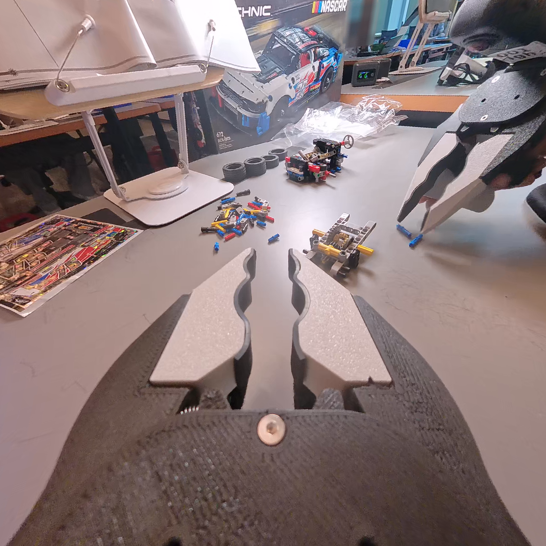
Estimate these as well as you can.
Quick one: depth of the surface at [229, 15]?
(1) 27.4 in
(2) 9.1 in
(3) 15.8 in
3
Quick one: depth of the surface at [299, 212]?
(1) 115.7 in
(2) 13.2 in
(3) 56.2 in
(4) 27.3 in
2
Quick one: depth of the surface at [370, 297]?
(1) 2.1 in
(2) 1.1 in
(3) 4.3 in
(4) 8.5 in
4
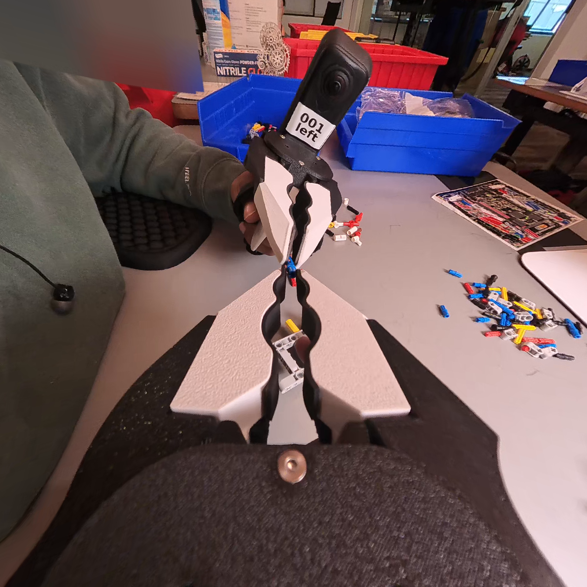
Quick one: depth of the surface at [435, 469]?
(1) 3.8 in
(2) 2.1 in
2
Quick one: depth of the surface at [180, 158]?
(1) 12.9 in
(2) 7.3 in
1
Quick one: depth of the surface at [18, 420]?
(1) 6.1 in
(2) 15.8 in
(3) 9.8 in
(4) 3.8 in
1
